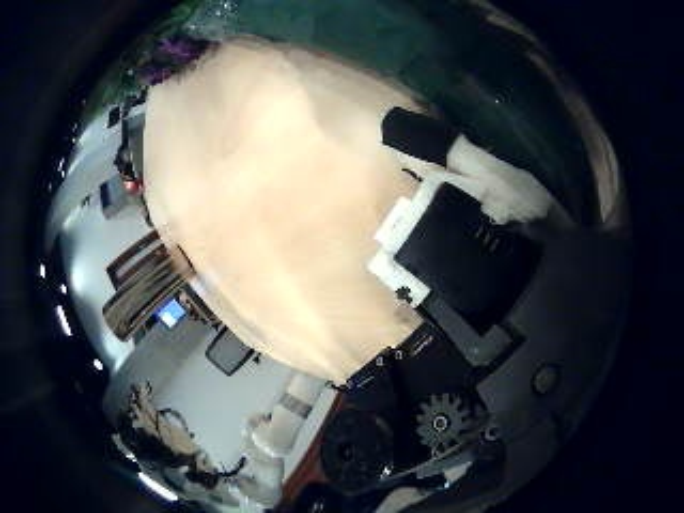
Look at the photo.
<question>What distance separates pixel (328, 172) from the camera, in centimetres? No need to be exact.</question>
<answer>7 cm</answer>
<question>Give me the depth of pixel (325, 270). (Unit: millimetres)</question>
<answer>113 mm</answer>
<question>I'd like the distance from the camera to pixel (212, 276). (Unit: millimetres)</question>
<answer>260 mm</answer>
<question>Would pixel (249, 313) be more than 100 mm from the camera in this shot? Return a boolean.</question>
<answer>true</answer>
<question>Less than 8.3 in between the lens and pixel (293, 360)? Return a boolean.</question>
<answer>false</answer>
